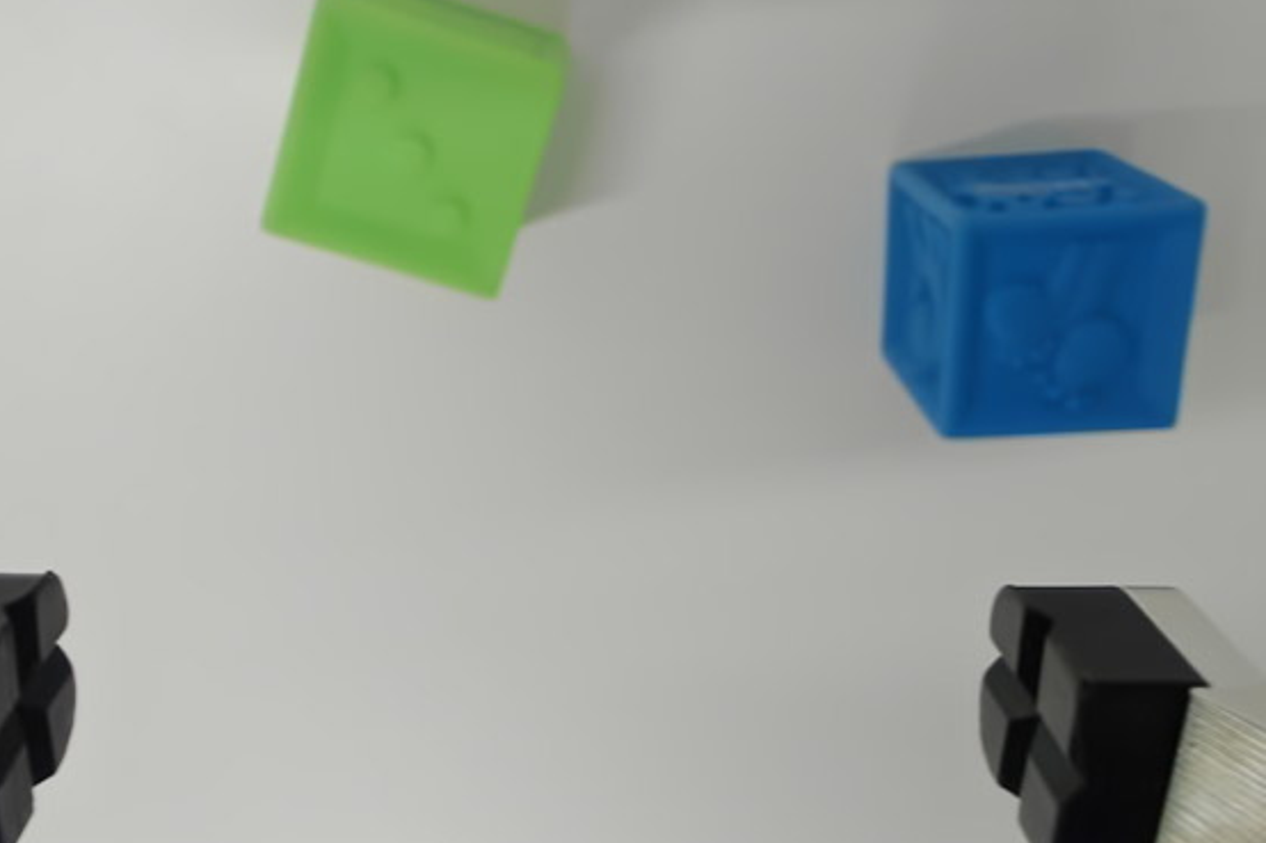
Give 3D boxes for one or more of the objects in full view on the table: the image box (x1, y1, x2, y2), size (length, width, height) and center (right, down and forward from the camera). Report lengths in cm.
blue cube: [882, 151, 1207, 436], [5.7, 5.6, 5.2], [9.5, -3.5, 29.2] cm

